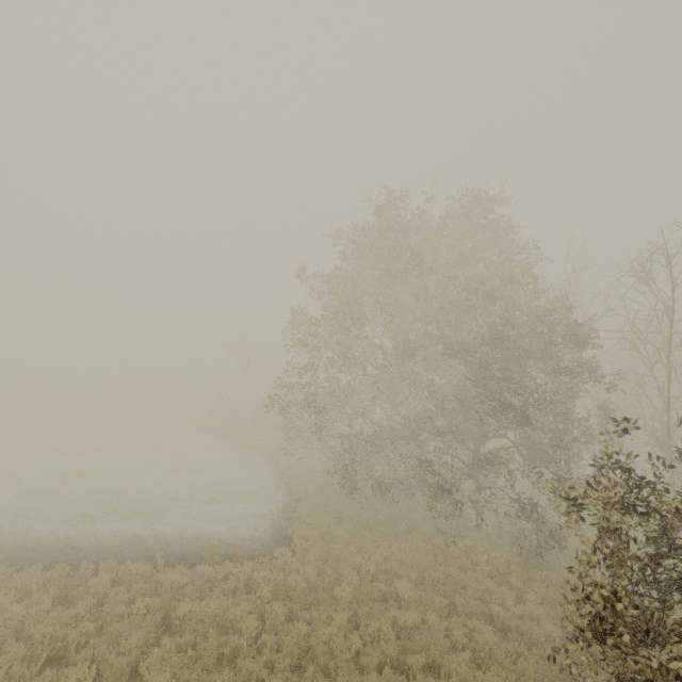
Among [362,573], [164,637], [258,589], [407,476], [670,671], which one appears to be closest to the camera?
[670,671]

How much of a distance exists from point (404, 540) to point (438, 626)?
5.29m

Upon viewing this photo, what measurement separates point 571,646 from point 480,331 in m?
12.7

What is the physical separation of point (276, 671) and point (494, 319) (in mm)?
12401

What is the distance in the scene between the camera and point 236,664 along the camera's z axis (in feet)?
22.8

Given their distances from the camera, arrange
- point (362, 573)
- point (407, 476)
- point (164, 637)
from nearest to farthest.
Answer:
point (164, 637), point (362, 573), point (407, 476)

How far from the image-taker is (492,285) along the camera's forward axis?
16234 millimetres

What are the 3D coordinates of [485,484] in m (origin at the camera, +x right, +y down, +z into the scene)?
(5.52, 5.48, 13.03)

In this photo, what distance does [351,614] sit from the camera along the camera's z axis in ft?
27.7

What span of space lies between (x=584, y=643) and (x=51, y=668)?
916 centimetres

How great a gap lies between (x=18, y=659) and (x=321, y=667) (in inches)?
209

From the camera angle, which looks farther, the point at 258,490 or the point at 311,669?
the point at 258,490

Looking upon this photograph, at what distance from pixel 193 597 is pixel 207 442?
23.7 metres

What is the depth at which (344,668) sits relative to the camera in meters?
6.57

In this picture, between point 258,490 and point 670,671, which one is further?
point 258,490

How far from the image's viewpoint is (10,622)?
6852 millimetres

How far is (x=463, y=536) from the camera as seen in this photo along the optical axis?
13.9 meters

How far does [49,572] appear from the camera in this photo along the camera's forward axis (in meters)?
8.26

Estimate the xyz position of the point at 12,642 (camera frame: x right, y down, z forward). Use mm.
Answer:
(-6146, 5628, 6375)

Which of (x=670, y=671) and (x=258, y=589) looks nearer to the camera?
(x=670, y=671)

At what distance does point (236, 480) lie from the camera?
66.3ft
